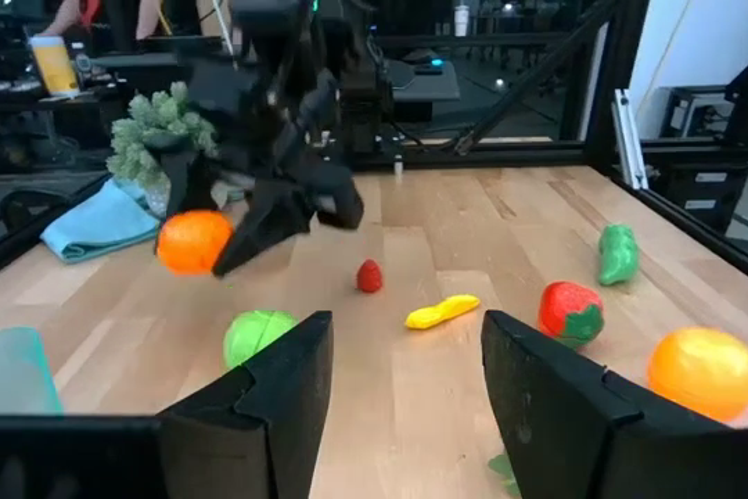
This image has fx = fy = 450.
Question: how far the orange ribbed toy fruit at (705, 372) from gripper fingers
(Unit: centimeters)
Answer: The orange ribbed toy fruit at (705, 372) is located 22.5cm from the end effector's fingertips.

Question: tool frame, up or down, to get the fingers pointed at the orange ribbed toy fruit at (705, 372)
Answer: To aim directly at the orange ribbed toy fruit at (705, 372), the end effector must shift, in its own frame, down.

